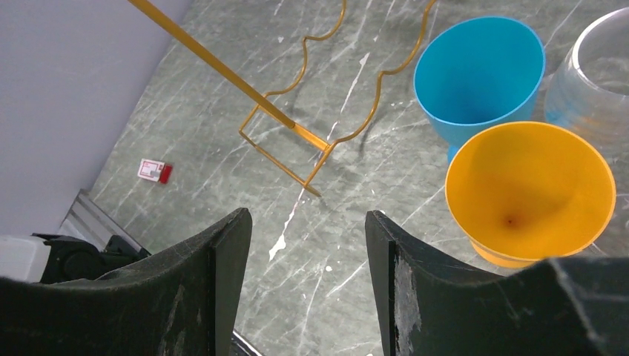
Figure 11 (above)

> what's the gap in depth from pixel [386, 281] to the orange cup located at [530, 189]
approx. 0.141 meters
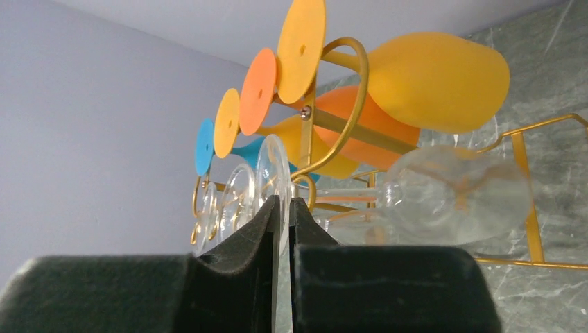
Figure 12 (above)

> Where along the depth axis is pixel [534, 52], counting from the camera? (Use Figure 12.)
approx. 0.384 meters
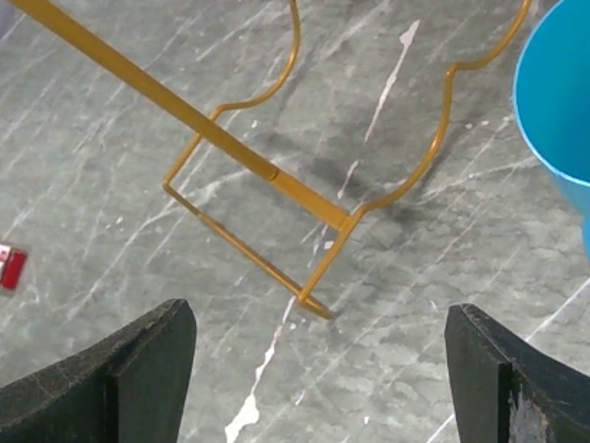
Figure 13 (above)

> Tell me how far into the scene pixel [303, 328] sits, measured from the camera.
approx. 0.415 meters
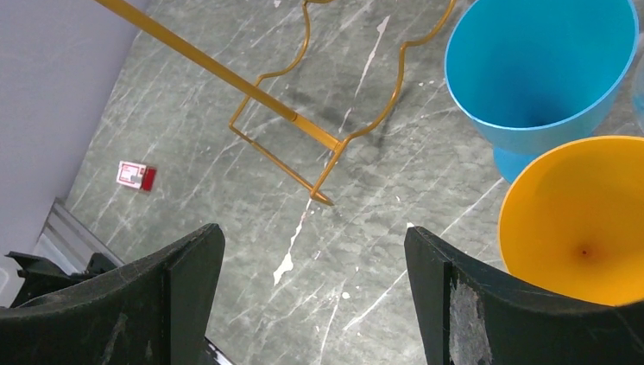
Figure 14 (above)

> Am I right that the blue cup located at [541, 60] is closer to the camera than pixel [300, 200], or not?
yes
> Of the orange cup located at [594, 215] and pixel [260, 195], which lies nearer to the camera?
the orange cup located at [594, 215]
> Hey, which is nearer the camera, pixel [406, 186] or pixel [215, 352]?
pixel [406, 186]
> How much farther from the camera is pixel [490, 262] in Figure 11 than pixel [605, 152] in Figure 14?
0.162 meters
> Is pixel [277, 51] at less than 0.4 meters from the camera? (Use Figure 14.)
no
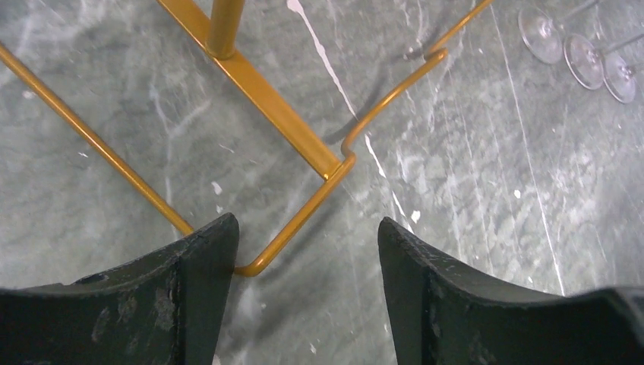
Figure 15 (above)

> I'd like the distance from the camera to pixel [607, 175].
approx. 0.336 meters
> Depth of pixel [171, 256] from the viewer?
approx. 0.095 meters
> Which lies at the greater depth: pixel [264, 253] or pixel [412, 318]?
pixel [264, 253]
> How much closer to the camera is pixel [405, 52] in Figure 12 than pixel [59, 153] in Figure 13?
0.388 meters
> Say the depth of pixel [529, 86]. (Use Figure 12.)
approx. 0.381 meters
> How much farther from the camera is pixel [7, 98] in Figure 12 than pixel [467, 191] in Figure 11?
0.366 meters
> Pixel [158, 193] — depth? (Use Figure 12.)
approx. 0.731 meters
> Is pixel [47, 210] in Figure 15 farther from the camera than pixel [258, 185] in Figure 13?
no
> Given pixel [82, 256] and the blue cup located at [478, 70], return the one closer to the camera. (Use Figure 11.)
the blue cup located at [478, 70]
